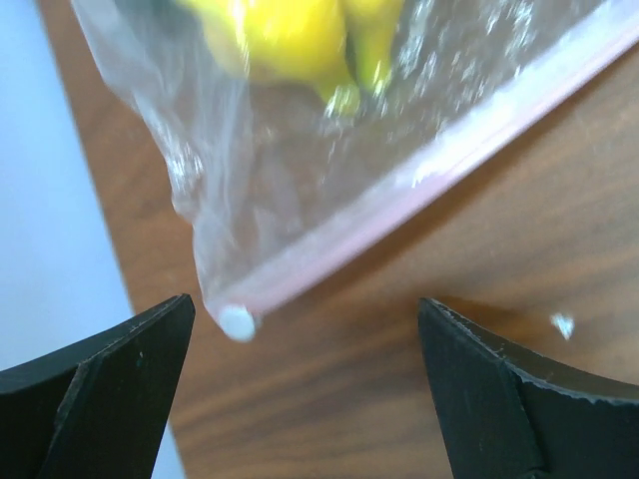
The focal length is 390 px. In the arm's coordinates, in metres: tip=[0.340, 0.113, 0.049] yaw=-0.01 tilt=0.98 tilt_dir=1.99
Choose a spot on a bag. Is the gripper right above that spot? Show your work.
Bag: pixel (292, 175)
Going straight down, the gripper lands at: (347, 297)
Offset right in the image ≈ -0.030 m
Offset up in the image ≈ 0.059 m
Image right, in the arm's axes = (cos(yaw), sin(yaw)) = (cos(-0.01), sin(-0.01)) = (1.000, -0.010)
Image up, in the arm's axes = (-sin(yaw), cos(yaw)) = (0.010, 1.000)
Move = offset right × image right + offset up × image up = -0.030 × (1.000, -0.010) + 0.059 × (0.010, 1.000) = (-0.029, 0.059) m
Target = tip + move = (0.340, 0.113) + (-0.029, 0.059) = (0.311, 0.172) m
Length of the move = √((-0.029)² + 0.059²) = 0.066 m
Lined up (within 0.02 m)? 0.066 ≥ 0.02, so no
